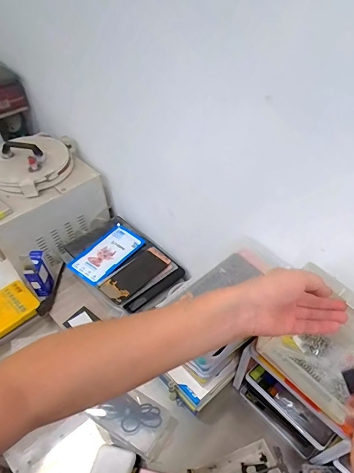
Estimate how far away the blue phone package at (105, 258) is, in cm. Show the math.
Edges: (79, 277), (135, 233)
True size ≈ 17.7 cm
Size in the image = √((135 - 79)² + (277 - 233)²) = 71 px
Focal length ≈ 340 px
Depth = focal length × true size / size in the image = 340 × 17.7 / 71 = 84.8 cm
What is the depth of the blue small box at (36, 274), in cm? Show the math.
Edges: (29, 253), (47, 296)
True size ≈ 11.4 cm
Size in the image = √((47 - 29)² + (296 - 253)²) = 47 px
Depth = focal length × true size / size in the image = 340 × 11.4 / 47 = 82.5 cm
